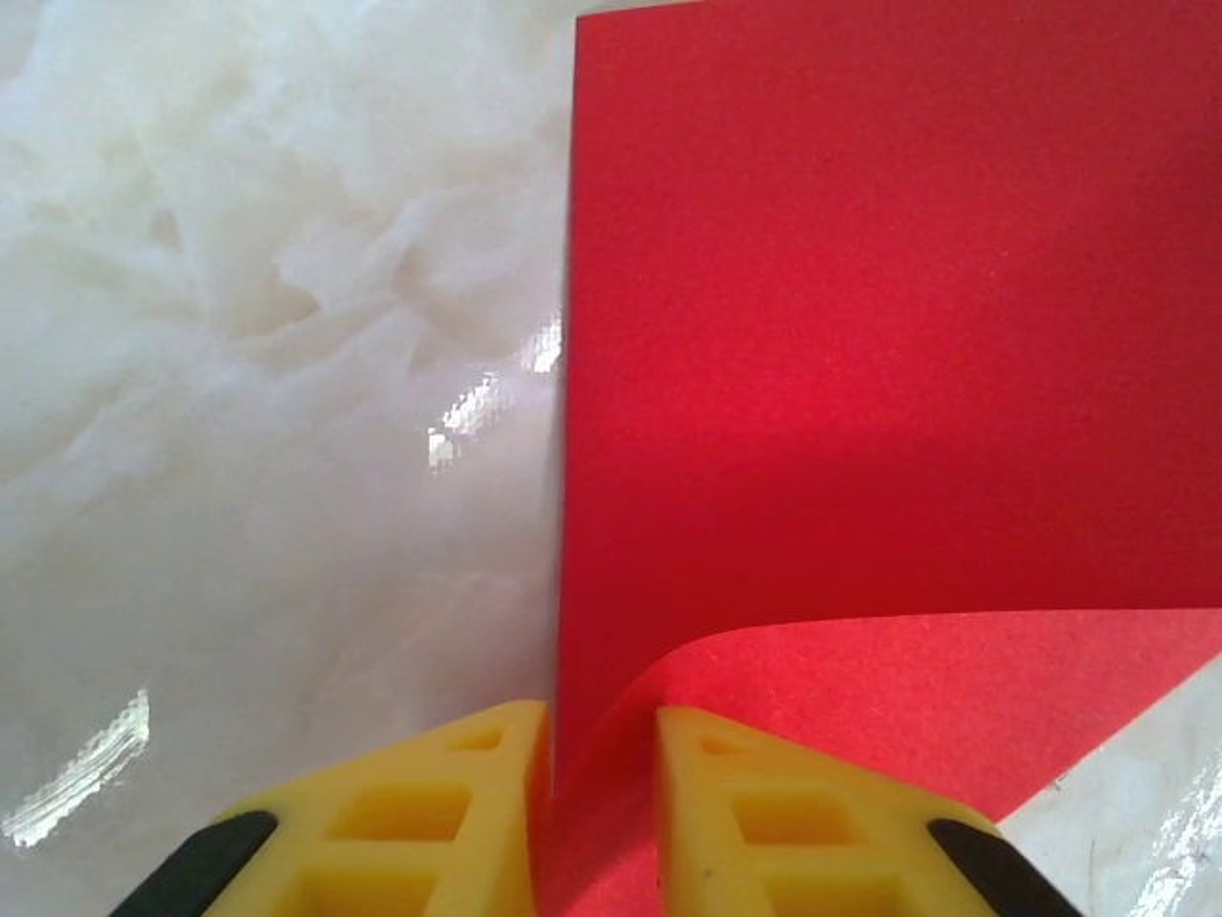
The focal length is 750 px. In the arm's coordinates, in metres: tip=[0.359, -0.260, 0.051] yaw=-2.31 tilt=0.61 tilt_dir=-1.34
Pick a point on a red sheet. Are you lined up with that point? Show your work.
Red sheet: pixel (898, 253)
Where the gripper would land if lowered vertically: (526, 675)
Offset right in the image ≈ 0.062 m
Offset up in the image ≈ 0.074 m
Image right, in the arm's axes = (cos(yaw), sin(yaw)) = (cos(-2.31), sin(-2.31)) = (-0.674, -0.739)
Image up, in the arm's axes = (-sin(yaw), cos(yaw)) = (0.739, -0.674)
Move = offset right × image right + offset up × image up = 0.062 × (-0.674, -0.739) + 0.074 × (0.739, -0.674) = (0.013, -0.096) m
New position = tip + move = (0.359, -0.260) + (0.013, -0.096) = (0.372, -0.356) m
Distance to move = √(0.013² + (-0.096)²) = 0.097 m
Lined up (within 0.02 m)? 0.097 ≥ 0.02, so no
